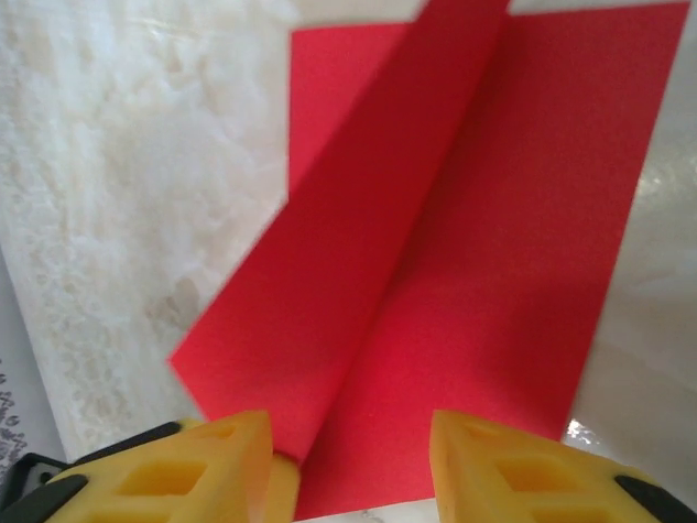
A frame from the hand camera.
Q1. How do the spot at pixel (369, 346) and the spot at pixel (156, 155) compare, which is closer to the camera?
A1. spot at pixel (369, 346)

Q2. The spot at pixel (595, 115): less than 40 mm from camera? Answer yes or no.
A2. No

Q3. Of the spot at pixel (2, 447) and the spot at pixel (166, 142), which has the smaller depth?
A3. spot at pixel (166, 142)

